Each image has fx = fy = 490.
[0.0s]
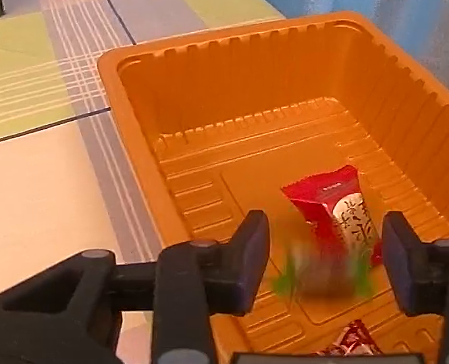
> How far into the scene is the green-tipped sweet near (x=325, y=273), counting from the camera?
278 mm
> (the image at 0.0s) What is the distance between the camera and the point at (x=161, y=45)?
321 mm
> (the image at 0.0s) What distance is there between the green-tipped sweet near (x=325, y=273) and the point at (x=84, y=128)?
200 mm
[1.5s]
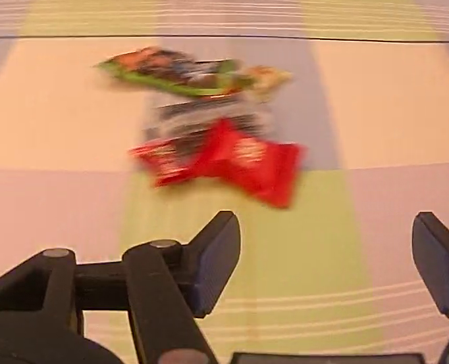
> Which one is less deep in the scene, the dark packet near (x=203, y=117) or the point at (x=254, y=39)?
the dark packet near (x=203, y=117)
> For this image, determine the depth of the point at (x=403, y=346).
248 mm
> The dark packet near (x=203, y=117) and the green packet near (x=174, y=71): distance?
63 mm
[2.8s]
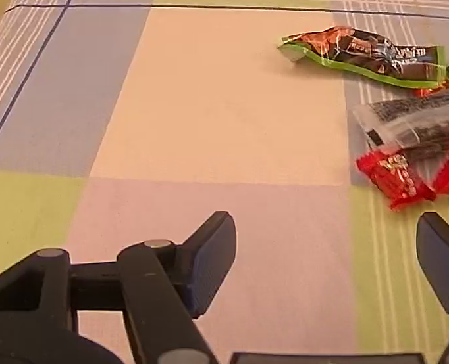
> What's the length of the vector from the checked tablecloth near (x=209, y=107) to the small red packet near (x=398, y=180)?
124 mm
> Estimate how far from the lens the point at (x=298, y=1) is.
370 mm
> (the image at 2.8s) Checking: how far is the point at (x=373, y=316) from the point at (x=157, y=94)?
187 mm
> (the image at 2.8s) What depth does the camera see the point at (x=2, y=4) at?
1003 mm
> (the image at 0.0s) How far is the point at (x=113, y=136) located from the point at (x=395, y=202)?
204 mm
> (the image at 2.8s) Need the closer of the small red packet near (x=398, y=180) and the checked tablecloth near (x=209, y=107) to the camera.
the small red packet
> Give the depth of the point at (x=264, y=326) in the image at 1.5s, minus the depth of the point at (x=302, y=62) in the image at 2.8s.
-63 mm
